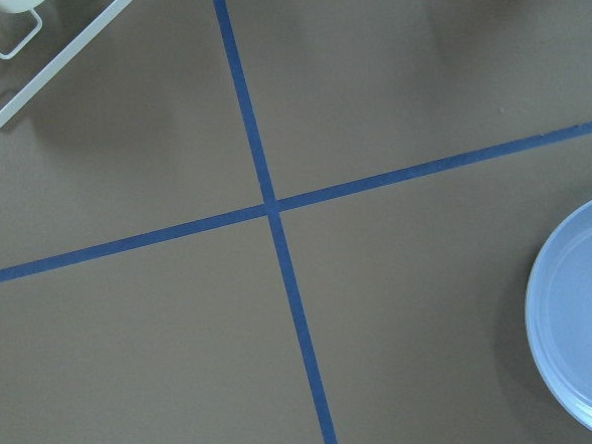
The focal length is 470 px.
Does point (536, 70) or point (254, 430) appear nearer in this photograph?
point (254, 430)

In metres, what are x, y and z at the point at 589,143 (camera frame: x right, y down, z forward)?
(0.246, -0.066, 0.390)

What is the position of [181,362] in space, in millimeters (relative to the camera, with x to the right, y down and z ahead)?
(-91, 112, 372)

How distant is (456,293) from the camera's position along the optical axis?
14.89 inches

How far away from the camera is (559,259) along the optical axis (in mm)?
375

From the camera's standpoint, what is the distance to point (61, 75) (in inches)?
15.54

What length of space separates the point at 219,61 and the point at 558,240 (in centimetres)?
31.2

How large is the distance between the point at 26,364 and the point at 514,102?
0.45m

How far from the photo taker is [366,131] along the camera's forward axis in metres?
0.39

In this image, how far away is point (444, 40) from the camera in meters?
0.40

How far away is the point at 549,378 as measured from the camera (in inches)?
14.17

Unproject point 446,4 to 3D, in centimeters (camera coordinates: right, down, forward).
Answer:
(12.9, -18.6, 40.2)

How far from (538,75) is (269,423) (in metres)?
0.36

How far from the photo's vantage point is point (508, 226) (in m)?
0.38

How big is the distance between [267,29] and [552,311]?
1.086ft

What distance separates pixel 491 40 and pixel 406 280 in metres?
0.22

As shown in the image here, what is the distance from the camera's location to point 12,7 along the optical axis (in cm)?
30.9

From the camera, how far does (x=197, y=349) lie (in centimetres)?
37.3

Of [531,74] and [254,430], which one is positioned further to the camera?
[531,74]

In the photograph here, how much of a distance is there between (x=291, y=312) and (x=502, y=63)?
0.899 feet
